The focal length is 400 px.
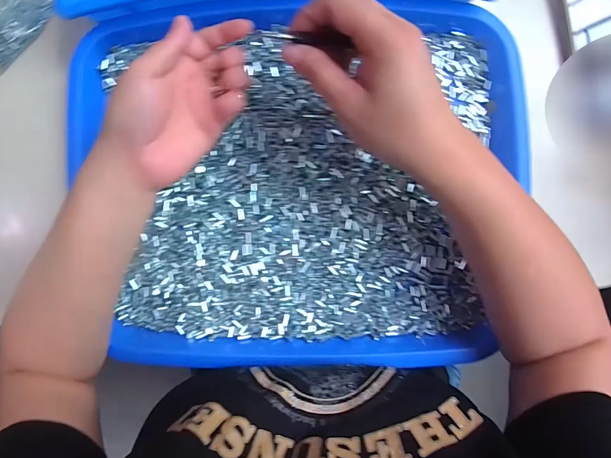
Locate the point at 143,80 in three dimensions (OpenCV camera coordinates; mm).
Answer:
(-96, -91, 214)

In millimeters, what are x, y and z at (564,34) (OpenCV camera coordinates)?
(260, -191, 294)

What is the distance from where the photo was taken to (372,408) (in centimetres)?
24.6

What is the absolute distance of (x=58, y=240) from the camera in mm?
229

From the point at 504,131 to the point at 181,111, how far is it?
0.25 m

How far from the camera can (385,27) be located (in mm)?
183

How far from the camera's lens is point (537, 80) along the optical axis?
33.5 cm

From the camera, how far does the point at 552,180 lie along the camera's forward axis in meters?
0.34

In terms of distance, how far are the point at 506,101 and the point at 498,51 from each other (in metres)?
0.04

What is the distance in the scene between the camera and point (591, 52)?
11.26 inches

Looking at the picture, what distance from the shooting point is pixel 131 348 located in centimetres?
31.5

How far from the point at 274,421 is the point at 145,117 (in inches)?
8.27

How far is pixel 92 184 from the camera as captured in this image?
0.728 feet

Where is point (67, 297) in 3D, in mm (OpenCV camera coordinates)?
(-162, 47, 234)

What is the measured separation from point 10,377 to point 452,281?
37.4cm

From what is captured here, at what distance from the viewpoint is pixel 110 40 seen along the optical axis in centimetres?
28.2
